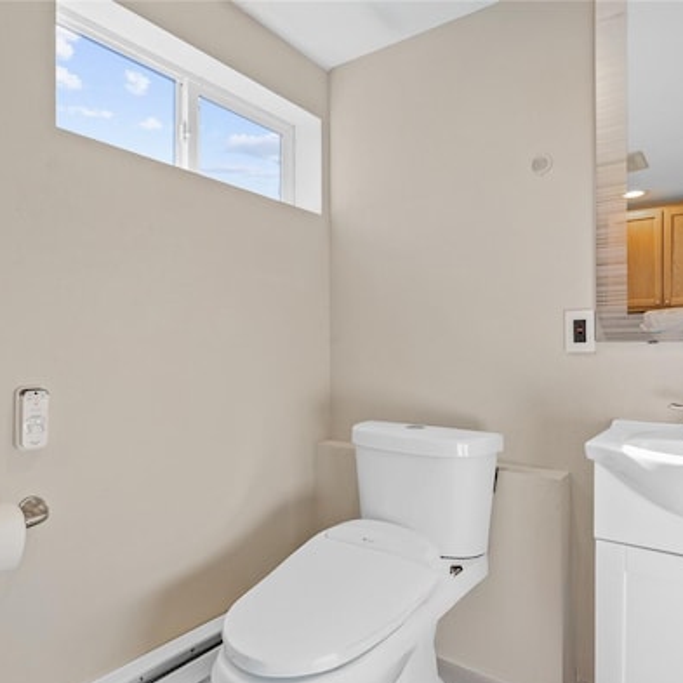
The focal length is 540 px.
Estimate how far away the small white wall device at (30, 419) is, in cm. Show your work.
Edges: (31, 387), (31, 450)
Physical size ~ 13.9 cm
Size in the image = 450 - 387 = 63 px
Depth = focal length * physical size / size in the image = 540 * 13.9 / 63 = 119.1 cm
